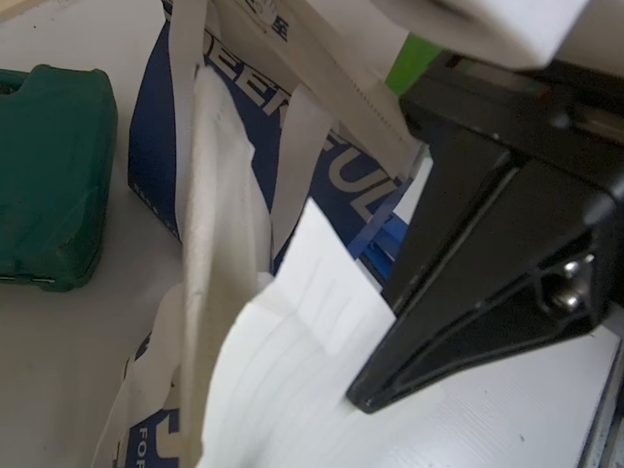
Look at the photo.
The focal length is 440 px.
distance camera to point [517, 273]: 5.0 in
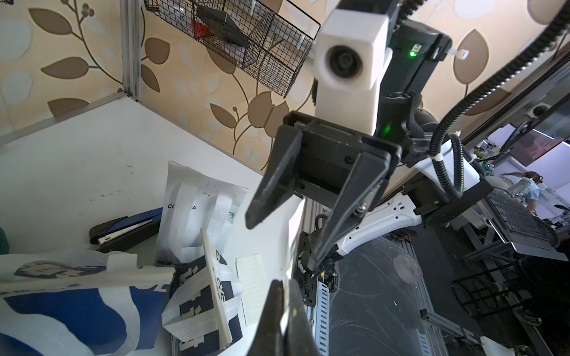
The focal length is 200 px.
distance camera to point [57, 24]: 17.5 in
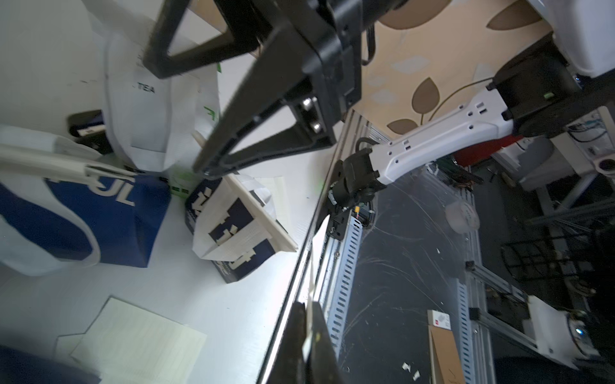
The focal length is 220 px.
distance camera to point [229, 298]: 14.0 in
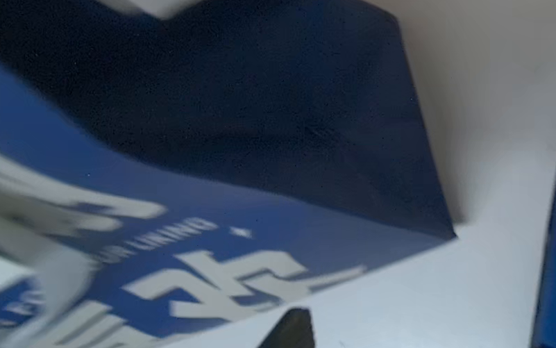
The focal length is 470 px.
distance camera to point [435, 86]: 8.8 in
